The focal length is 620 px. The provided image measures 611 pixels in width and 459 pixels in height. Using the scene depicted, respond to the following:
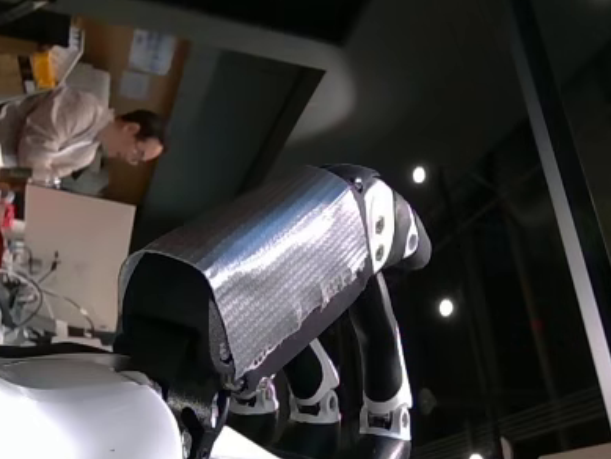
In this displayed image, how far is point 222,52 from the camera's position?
416.3 cm

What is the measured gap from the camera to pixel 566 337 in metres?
3.64

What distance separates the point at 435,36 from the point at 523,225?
54.00 inches

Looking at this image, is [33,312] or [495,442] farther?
[495,442]

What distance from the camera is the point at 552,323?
12.350 feet

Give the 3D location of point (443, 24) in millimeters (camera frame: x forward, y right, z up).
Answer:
(3549, 769, 1133)

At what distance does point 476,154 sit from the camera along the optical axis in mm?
4598

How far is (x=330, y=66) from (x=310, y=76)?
0.32 meters

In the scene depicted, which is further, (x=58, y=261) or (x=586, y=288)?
(x=58, y=261)

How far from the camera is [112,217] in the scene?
1962 millimetres

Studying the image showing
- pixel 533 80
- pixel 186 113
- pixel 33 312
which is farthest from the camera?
pixel 186 113

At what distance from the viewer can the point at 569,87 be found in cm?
386.4

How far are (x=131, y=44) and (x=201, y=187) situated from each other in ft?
5.30

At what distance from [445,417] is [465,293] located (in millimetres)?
943

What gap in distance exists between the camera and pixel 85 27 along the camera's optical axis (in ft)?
13.02

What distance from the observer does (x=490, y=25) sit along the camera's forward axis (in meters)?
3.56

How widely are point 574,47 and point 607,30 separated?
0.620ft

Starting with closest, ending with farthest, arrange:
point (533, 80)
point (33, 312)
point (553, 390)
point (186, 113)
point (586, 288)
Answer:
point (586, 288) < point (533, 80) < point (33, 312) < point (553, 390) < point (186, 113)

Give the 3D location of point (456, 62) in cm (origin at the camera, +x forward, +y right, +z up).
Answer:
(380.3, 90.2, 99.5)

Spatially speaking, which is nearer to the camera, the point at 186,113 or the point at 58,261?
the point at 58,261

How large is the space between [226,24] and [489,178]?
2.14 m

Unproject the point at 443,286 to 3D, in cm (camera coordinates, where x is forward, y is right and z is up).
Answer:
(481.0, 107.3, -45.0)

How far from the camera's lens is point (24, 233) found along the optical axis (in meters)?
1.96
